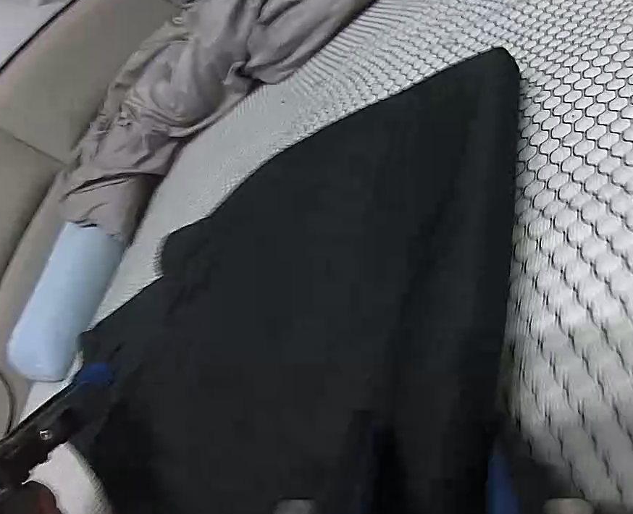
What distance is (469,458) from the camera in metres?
0.102

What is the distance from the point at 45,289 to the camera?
85.0cm

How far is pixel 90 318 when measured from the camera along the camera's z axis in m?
0.852

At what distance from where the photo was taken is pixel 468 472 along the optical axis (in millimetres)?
99
